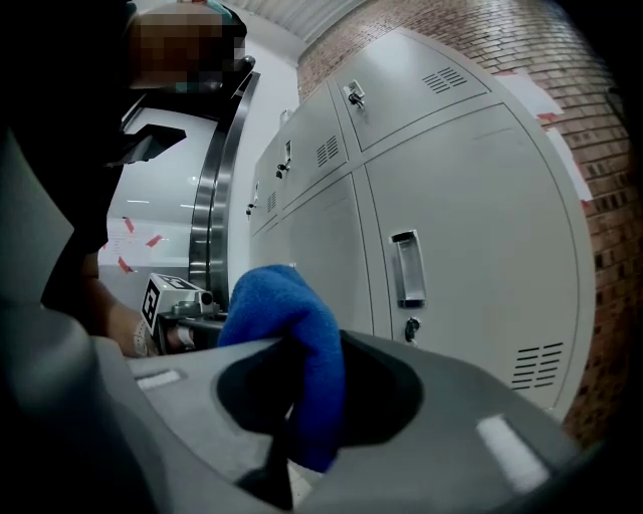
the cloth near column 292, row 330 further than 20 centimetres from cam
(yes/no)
no

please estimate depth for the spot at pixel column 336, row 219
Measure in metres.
0.299

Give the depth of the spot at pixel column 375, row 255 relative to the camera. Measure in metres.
0.235

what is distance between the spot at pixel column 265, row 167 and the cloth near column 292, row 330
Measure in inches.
29.6

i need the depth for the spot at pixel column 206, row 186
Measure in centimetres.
72.3

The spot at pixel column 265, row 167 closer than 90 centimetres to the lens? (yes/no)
yes

